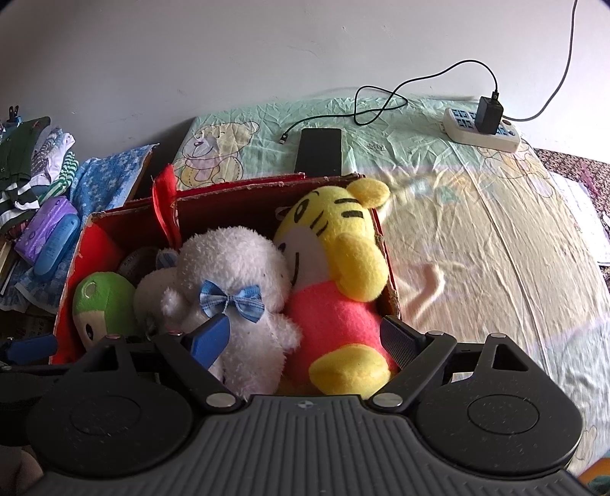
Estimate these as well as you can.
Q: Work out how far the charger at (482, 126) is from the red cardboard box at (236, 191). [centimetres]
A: Around 46.7cm, point to point.
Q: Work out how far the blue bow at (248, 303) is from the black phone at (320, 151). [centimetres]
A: Around 34.9cm, point to point.
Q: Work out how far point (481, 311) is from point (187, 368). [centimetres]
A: Around 33.5cm, point to point.
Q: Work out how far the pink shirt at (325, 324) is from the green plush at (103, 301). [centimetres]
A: Around 18.4cm, point to point.
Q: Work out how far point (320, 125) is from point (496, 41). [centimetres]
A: Around 49.5cm, point to point.
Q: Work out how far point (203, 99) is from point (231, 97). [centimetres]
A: Around 7.0cm, point to point.
